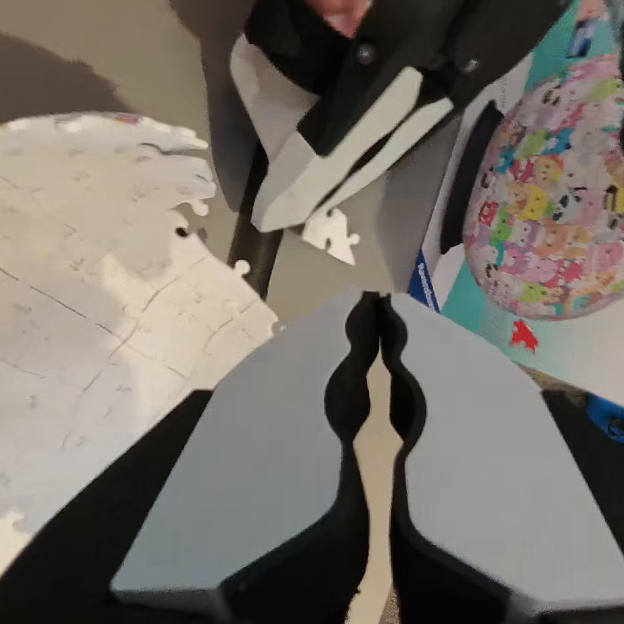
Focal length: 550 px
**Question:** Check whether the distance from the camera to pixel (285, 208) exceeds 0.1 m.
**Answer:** Yes.

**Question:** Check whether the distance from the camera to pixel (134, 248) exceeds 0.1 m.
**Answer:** Yes.

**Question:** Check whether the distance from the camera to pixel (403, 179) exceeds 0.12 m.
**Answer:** Yes.

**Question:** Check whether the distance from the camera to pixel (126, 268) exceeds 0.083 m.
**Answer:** Yes.

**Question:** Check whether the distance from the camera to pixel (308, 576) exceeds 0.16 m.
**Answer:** No.

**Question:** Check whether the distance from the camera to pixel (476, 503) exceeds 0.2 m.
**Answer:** No.

